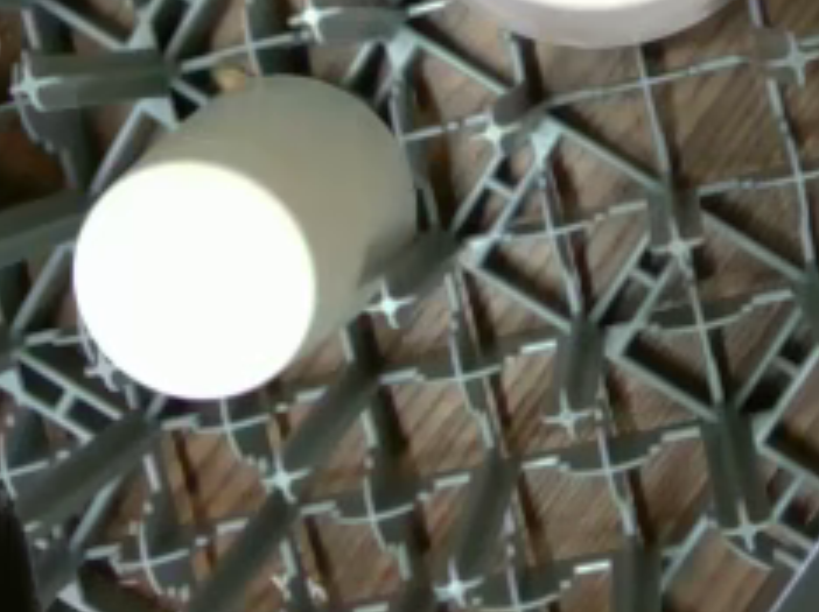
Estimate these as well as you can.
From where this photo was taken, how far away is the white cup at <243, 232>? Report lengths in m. About 0.257 m
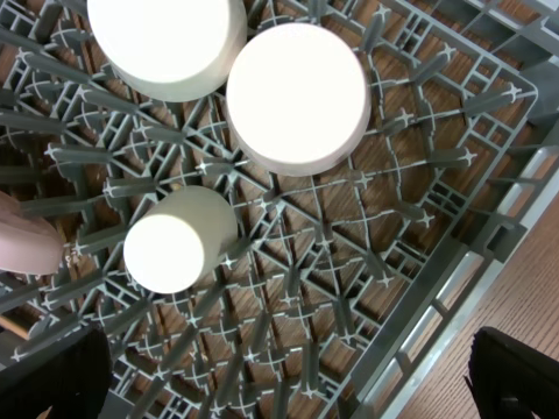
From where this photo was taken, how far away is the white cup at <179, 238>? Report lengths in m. About 0.257 m
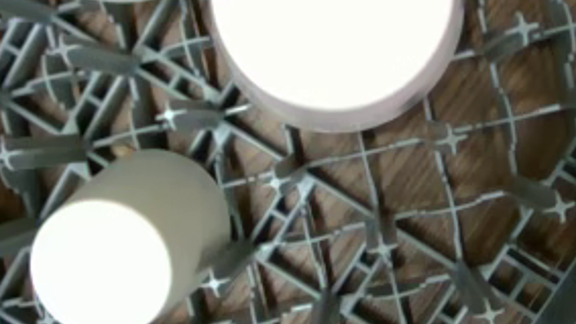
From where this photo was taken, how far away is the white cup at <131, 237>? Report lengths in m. About 0.256 m
